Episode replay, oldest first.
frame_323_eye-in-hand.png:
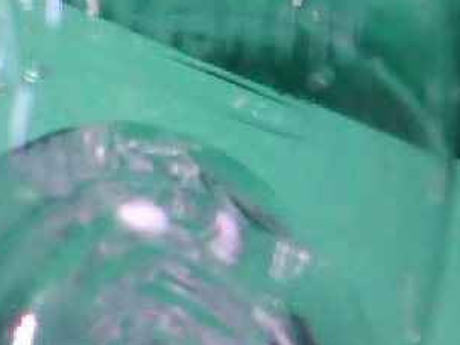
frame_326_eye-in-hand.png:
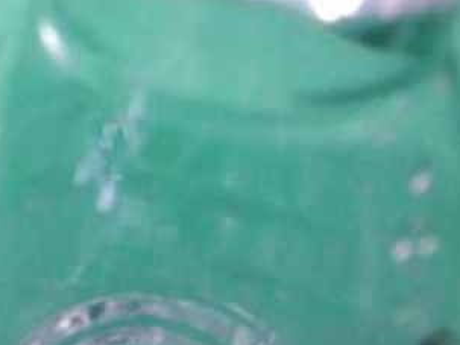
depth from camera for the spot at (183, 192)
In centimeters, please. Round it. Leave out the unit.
28
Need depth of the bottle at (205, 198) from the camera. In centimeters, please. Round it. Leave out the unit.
28
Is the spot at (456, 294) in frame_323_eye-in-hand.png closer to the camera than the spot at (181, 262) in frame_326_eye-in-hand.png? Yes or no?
no
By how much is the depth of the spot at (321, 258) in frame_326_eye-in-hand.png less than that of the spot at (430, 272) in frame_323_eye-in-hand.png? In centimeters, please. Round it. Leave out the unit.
16
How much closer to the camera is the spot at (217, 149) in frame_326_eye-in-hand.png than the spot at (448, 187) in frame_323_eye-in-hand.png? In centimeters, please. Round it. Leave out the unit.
19
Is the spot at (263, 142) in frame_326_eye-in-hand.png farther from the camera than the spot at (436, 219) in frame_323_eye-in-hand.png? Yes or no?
no
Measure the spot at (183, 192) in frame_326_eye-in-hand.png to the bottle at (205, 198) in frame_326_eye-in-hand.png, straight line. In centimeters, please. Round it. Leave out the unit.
1
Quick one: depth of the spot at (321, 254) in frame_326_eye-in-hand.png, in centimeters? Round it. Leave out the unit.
26
